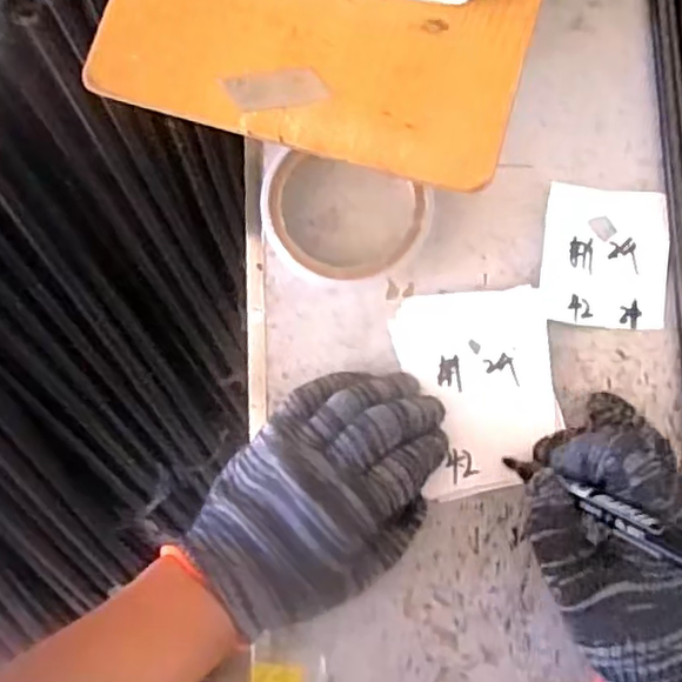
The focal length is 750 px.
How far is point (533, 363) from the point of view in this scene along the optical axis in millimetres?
415

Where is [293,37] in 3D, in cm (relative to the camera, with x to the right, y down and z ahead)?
(-2.1, -14.1, 34.1)

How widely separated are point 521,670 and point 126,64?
0.364 m

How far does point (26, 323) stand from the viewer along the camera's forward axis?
662 mm

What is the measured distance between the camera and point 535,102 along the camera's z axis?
44.6 centimetres

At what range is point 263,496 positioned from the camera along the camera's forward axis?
1.263 ft

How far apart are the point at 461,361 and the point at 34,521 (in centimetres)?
47.0

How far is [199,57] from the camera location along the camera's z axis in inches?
13.55

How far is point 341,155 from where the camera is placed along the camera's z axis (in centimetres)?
33.3

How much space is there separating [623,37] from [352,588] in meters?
0.358

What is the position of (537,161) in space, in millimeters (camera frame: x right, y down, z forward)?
(119, -109, 439)

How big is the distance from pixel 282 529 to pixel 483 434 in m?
0.124

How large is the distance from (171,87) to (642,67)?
0.282 meters

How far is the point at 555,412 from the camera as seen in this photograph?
416 mm

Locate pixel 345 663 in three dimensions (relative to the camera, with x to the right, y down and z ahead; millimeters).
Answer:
(4, 171, 414)

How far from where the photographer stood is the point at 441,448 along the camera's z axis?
404 millimetres

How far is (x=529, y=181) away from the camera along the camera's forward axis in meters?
0.438
